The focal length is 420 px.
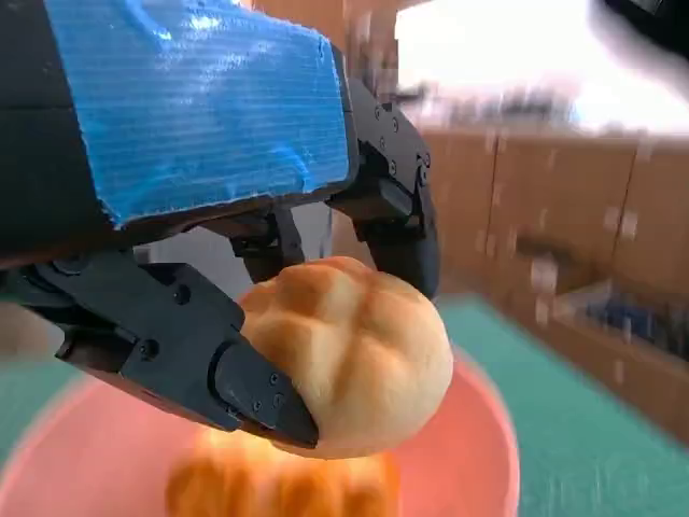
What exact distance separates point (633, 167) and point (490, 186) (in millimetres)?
611

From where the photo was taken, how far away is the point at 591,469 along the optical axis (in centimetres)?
27.7

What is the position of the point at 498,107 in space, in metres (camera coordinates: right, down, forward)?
(0.797, -0.788, 2.146)

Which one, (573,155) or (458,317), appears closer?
(458,317)

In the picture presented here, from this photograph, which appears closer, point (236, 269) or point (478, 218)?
point (236, 269)

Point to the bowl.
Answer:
(479, 451)

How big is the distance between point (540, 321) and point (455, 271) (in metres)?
0.696

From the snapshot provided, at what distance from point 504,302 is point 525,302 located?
16.7cm

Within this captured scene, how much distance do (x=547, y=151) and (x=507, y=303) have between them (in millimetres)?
635

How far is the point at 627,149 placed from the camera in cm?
134.5

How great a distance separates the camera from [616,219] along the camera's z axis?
1.388 metres

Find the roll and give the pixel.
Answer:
(349,360)

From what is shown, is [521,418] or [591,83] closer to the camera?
[521,418]

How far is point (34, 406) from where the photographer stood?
1.114 ft

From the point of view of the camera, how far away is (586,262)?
1489 mm

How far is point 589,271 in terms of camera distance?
58.32 inches

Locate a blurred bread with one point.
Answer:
(269, 490)

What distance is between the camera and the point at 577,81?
1789 mm

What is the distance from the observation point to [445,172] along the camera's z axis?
7.093ft

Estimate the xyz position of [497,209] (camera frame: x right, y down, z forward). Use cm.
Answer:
(67.8, -22.7, 184.6)
